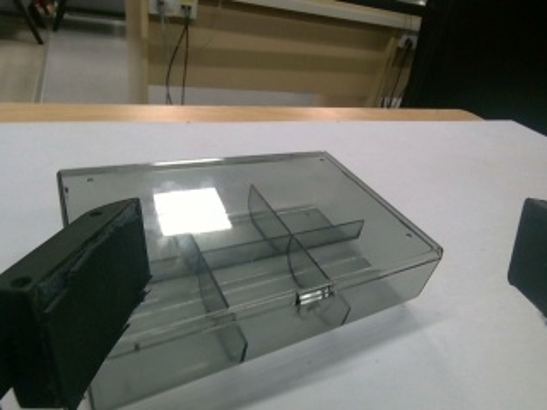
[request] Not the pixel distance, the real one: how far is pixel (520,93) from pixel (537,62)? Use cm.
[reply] 9.3 cm
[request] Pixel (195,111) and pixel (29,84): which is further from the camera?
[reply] Pixel (29,84)
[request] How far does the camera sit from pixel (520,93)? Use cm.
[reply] 109.2 cm
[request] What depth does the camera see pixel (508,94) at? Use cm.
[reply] 113.2 cm
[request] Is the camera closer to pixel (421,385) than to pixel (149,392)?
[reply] No
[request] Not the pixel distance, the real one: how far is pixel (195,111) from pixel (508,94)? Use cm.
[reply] 108.4 cm
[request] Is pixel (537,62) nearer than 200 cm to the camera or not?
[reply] Yes
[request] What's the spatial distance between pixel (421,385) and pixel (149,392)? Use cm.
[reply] 13.3 cm
